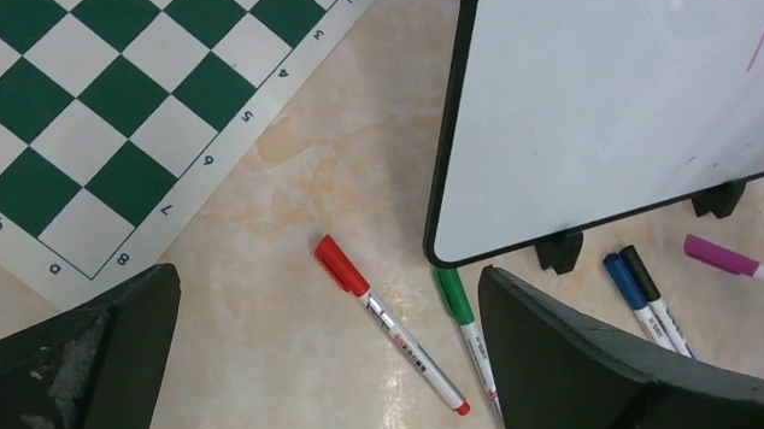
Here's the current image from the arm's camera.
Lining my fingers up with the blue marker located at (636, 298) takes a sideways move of 219 mm right.
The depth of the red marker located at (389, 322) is 316 mm.
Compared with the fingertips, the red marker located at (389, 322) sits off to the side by 39 mm right.
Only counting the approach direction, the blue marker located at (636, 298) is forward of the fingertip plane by 107 mm.
